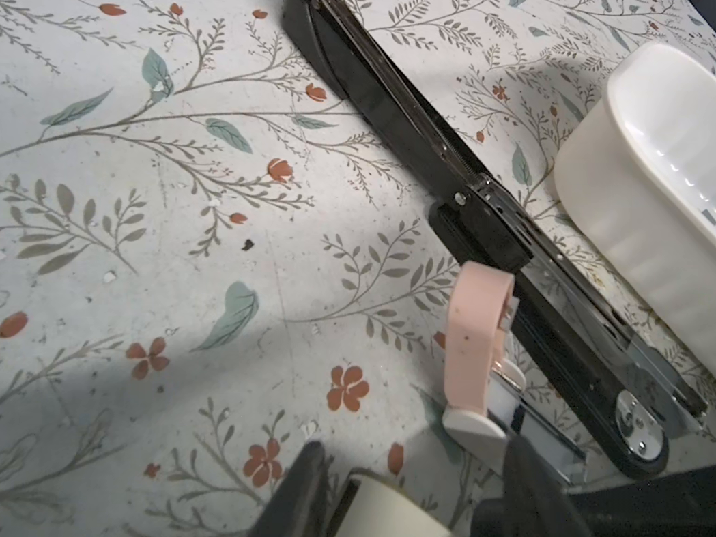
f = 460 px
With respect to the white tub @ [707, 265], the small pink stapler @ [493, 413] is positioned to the left in the frame.
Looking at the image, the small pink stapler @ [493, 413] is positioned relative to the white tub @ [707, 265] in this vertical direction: down.
